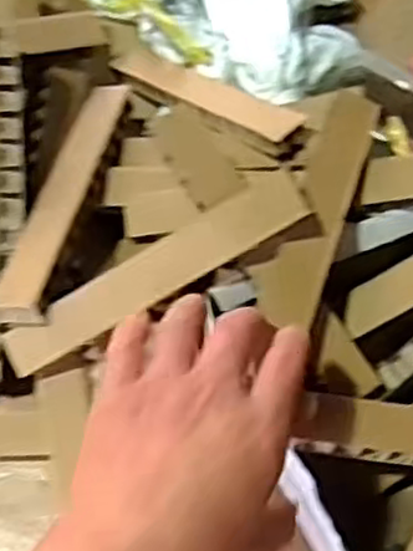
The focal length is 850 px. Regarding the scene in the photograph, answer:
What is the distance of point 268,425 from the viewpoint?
0.351 meters

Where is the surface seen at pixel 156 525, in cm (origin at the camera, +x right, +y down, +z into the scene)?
(-1.8, 9.2, 31.6)

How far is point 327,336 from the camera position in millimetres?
490

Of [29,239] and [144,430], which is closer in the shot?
[144,430]

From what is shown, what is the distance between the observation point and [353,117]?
0.522 metres

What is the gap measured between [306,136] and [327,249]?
96mm

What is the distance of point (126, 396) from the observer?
1.214 ft

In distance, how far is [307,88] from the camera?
61.3 cm

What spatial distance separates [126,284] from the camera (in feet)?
1.617

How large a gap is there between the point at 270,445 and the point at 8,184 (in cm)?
28.0

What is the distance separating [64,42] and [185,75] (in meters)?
0.088

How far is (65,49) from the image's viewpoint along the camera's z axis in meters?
0.627

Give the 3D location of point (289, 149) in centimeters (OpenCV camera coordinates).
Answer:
(5.3, -8.0, 54.6)

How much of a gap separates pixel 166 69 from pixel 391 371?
0.289 metres

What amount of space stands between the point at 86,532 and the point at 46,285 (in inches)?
8.52

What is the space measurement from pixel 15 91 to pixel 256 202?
0.186 m

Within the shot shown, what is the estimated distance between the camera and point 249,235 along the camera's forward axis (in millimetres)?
474

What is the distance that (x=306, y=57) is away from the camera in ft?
2.002

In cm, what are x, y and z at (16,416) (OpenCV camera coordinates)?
(-11.8, 8.8, 54.6)

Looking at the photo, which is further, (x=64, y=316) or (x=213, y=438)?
(x=64, y=316)
